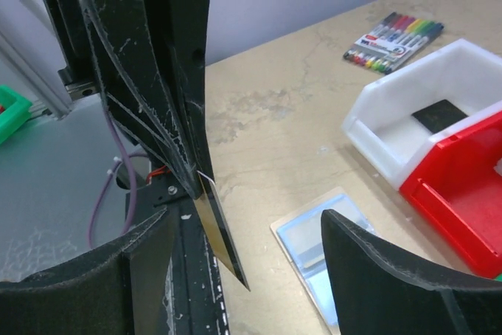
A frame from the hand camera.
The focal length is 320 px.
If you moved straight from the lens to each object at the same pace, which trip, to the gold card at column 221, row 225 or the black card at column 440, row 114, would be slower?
The black card.

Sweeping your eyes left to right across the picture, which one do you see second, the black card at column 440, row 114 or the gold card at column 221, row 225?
The black card.

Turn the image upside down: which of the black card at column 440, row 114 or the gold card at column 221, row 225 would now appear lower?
The black card.

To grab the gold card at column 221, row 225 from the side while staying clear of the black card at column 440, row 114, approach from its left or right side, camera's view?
Left.

